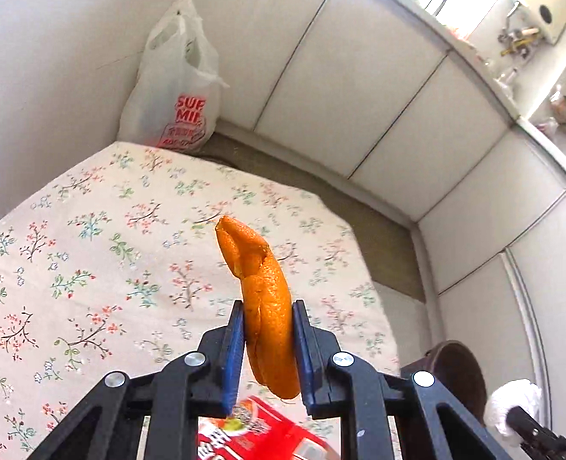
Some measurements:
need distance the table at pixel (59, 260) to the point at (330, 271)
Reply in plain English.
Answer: approx 37.0 cm
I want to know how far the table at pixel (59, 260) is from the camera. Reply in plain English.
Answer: Roughly 21.2 cm.
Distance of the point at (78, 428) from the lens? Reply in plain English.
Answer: Roughly 3.5 cm from the viewpoint.
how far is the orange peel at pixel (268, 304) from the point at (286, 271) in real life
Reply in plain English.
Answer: 25.4 cm or so.
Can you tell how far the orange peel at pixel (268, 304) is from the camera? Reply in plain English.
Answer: It's 10.2 cm away.
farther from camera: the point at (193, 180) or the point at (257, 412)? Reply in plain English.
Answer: That's the point at (193, 180).
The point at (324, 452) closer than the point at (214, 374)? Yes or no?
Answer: no
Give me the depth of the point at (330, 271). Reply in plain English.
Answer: 39.5 cm.
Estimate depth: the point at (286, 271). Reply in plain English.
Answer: Looks like 35.4 cm.
